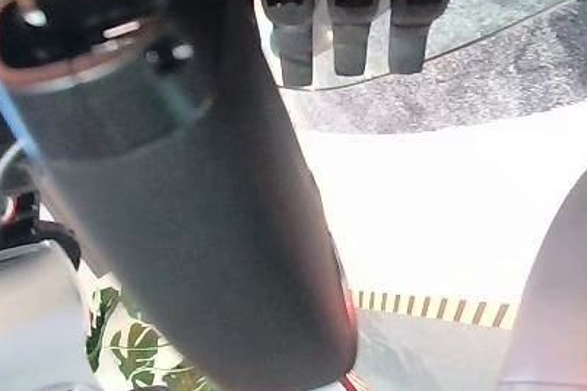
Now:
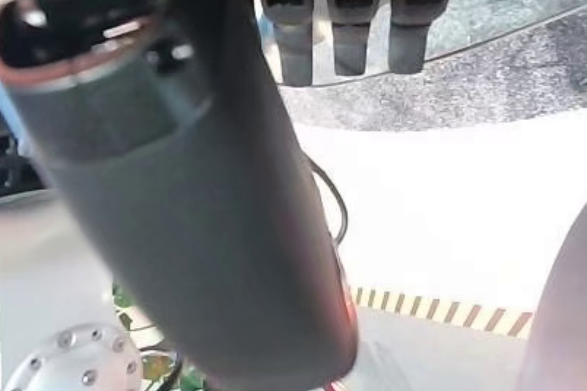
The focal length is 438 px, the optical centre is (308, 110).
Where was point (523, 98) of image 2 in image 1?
[538, 91]
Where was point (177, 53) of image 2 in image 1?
on the gripper
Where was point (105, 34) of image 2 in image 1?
on the gripper
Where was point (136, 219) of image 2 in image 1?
on the gripper
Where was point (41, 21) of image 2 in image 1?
on the gripper
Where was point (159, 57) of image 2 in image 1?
on the gripper
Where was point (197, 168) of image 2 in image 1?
on the gripper
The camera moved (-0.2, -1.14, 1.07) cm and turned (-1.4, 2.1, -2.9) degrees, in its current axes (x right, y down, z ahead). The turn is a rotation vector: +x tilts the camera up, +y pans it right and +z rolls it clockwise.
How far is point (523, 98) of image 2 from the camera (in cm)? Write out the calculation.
In image 1: (538, 91)
Lens distortion: small
With the camera's turn undone = (538, 91) rotated by (1.4, -2.1, 2.9) degrees = (519, 92)
Disparity in y = 92 - 98 = -6 px, too small to triangulate
Depth ~ 71.0 cm
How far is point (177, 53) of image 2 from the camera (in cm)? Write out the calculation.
In image 1: it moves with the camera, so can't triangulate
Depth ~ 6.1 cm
